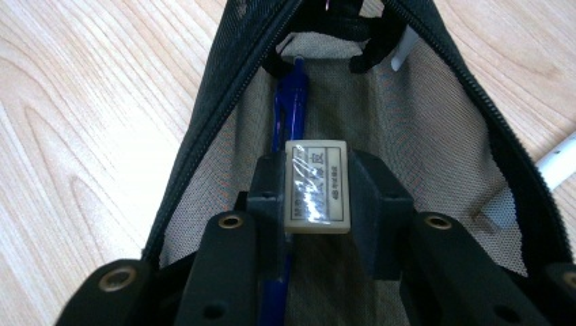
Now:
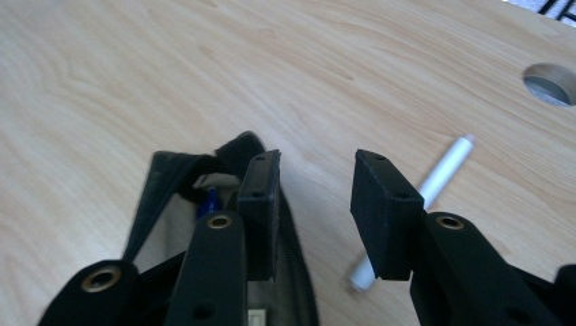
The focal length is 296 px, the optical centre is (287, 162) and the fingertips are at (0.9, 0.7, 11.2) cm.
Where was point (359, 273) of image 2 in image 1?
[494, 206]
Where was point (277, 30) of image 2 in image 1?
out of view
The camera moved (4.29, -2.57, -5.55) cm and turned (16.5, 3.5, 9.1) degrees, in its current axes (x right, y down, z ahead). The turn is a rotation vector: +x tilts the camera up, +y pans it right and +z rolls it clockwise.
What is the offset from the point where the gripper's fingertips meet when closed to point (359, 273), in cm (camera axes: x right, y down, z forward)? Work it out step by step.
Same point in image 1: (494, 206)
Lens distortion: small
With the camera's turn undone = (494, 206) rotated by (-16.5, -3.5, -9.1) degrees = (493, 261)
Shift in x = 493 − 359 = 134 px
Pixels from centre = 493 − 287 = 206 px
Depth = (focal length × move right − pixels from centre × move ahead) / shift = (296 × 4.29 − 206 × (-5.55)) / 134 = (1269.84 − (-1143.3)) / 134 = 2413.14 / 134 = 18.0 cm
Right of the camera = (x − centre x) × depth / focal length = (359 − 287) × 18.0 / 296 = 4.4 cm
Down from the camera = (y − centre y) × depth / focal length = (273 − 162) × 18.0 / 296 = 6.8 cm
From the fingertips = (right, down, depth) − fingertips = (4.4, 6.8, 18.0) − (0.9, 0.7, 11.2) = (3.5, 6.1, 6.8) cm
If I closed now, would that point be between the fingertips? no
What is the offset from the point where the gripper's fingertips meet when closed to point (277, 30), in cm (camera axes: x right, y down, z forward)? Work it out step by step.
Same point in image 1: out of view, so can't triangulate
Depth ≈ 30.2 cm
Right of the camera = (x − centre x) × depth / focal length = (277 − 287) × 30.2 / 296 = -1.0 cm
Down from the camera = (y − centre y) × depth / focal length = (30 − 162) × 30.2 / 296 = -13.5 cm
From the fingertips = (right, down, depth) − fingertips = (-1.0, -13.5, 30.2) − (0.9, 0.7, 11.2) = (-1.9, -14.2, 19.0) cm
If I closed now, would that point be between the fingertips? no
